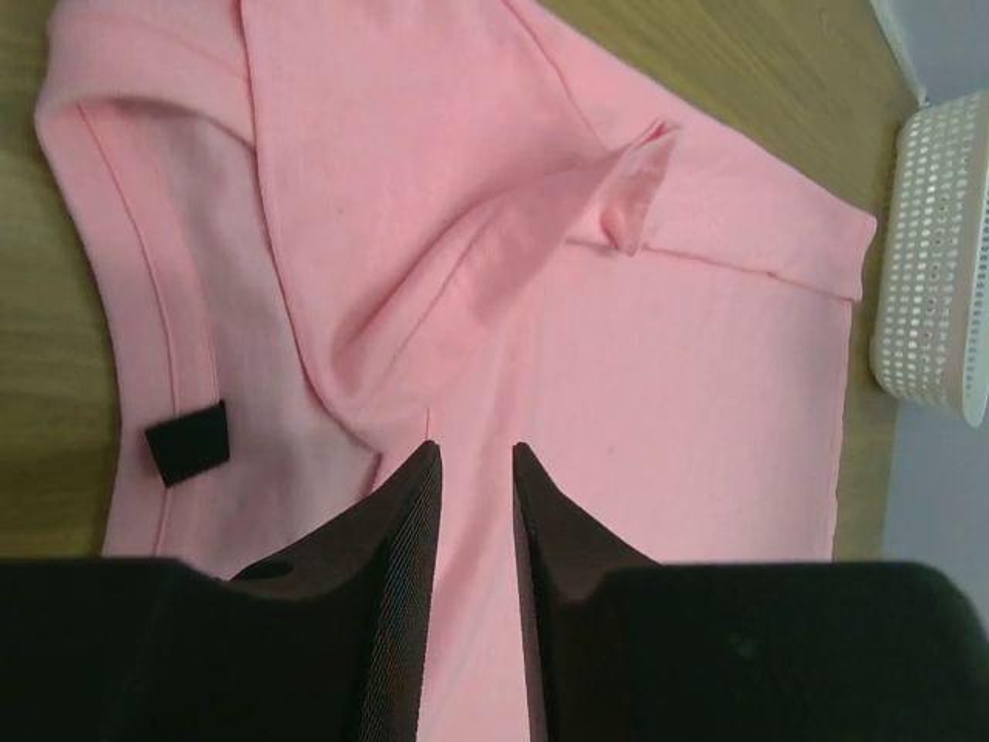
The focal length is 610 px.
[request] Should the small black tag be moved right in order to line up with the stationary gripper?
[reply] Yes
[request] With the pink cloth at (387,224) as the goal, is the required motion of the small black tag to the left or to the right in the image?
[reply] Right
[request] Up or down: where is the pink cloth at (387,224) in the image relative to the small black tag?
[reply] Up
